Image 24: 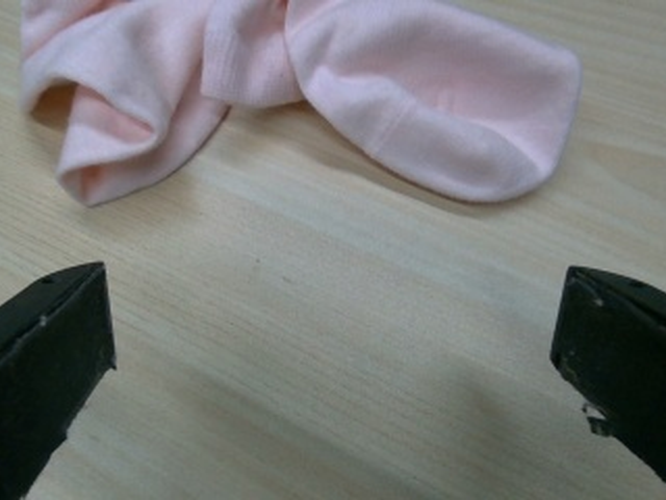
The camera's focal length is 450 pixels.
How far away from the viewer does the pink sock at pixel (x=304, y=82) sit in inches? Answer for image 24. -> 5.4 in.
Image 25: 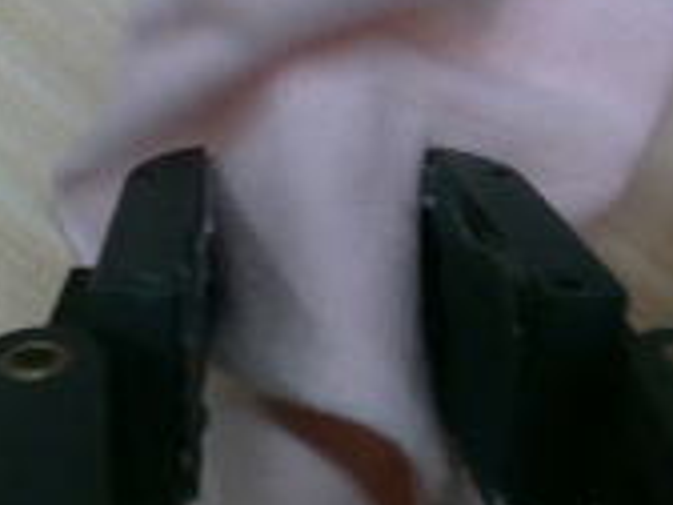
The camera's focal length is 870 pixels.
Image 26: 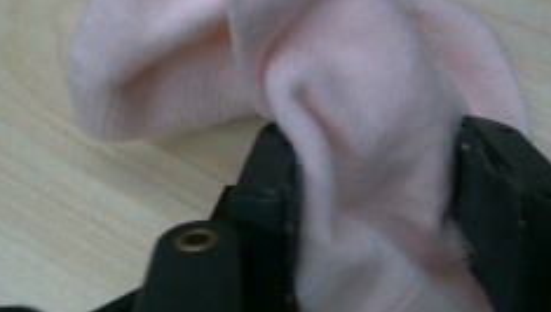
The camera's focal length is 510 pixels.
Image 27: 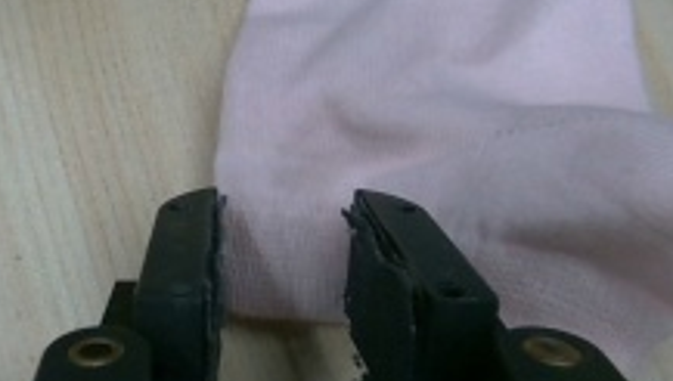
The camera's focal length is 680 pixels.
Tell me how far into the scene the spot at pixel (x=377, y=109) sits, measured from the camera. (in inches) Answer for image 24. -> 5.2 in.
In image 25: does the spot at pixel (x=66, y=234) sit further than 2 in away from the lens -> Yes.
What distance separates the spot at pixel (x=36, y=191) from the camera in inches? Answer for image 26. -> 5.1 in.
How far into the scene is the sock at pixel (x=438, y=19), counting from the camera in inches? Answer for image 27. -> 5.2 in.
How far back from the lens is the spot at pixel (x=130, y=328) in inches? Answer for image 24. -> 4.7 in.
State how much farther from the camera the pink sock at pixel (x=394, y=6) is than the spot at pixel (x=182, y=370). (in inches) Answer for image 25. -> 1.0 in.
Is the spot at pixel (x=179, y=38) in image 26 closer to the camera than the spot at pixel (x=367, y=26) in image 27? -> Yes.
